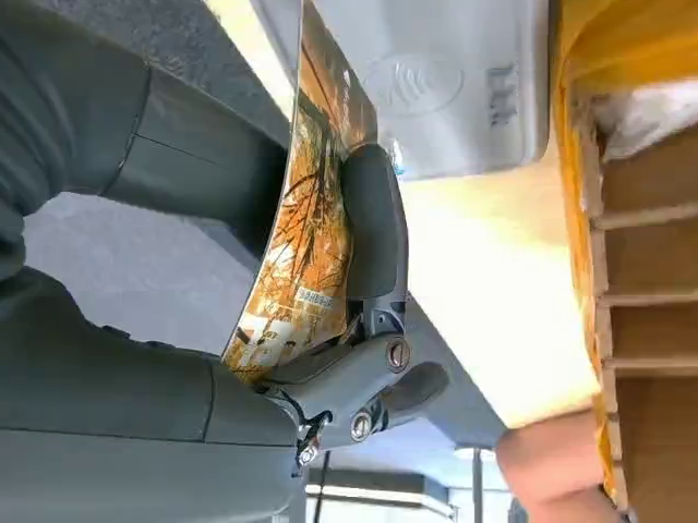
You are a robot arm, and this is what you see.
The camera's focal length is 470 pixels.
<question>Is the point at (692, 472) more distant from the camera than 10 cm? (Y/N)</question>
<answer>Y</answer>
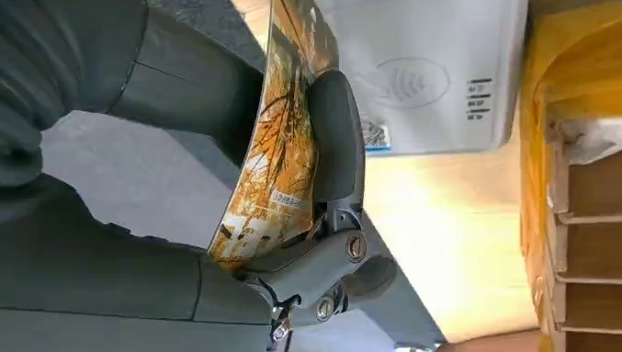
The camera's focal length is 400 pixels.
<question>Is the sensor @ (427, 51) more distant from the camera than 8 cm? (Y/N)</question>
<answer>Y</answer>
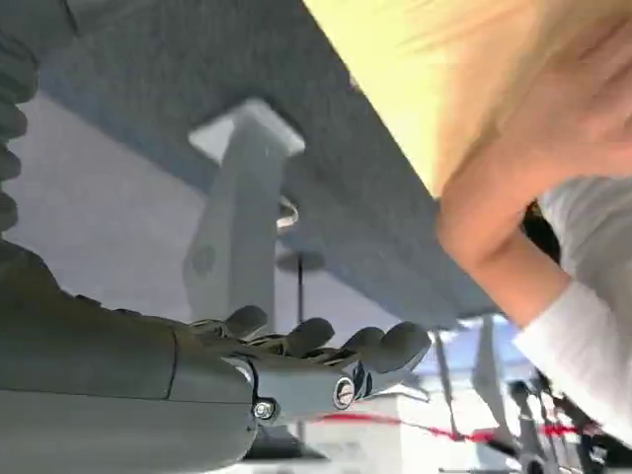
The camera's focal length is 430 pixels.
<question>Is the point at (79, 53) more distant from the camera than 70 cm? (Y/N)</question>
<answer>Y</answer>
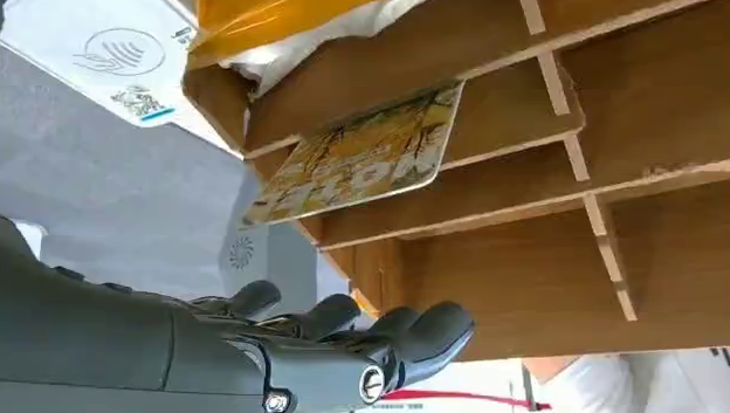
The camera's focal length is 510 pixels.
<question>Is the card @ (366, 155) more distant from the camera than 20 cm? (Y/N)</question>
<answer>N</answer>
